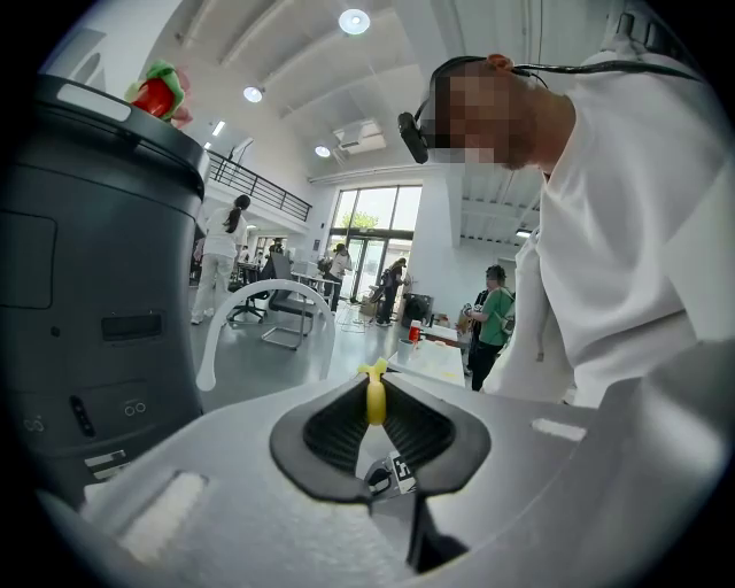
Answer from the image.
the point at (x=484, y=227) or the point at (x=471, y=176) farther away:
The point at (x=484, y=227).
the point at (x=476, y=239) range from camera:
4.15 meters.
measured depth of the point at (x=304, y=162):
5.30 meters.
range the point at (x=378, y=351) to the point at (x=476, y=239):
3.95 meters.
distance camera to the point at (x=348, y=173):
5.22 meters.
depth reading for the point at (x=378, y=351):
2.26 meters.
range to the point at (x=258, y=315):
2.23 meters.
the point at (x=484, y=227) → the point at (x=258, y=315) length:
4.67 meters.
